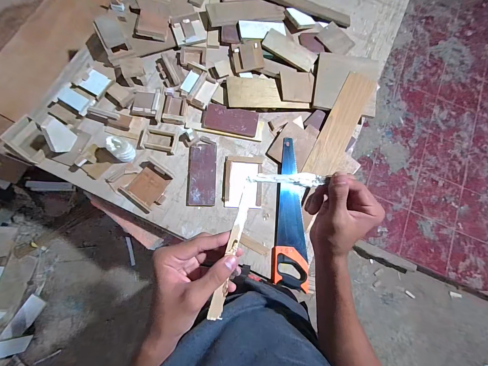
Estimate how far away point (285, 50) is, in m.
0.91
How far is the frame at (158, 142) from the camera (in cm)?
82.8
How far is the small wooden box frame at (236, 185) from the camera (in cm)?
83.1
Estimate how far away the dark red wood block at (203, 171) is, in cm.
81.8
